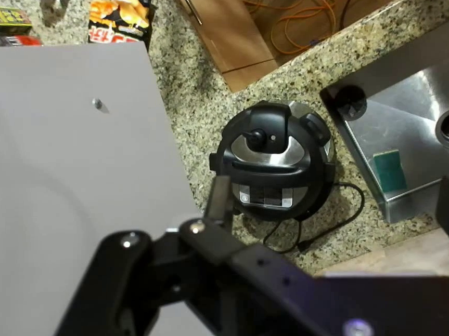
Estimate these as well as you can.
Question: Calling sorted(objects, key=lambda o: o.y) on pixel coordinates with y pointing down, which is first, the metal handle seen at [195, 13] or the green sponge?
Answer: the metal handle

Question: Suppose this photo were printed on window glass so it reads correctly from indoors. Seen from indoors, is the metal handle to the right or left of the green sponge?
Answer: left

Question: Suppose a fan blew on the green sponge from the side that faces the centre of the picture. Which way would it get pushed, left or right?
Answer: right

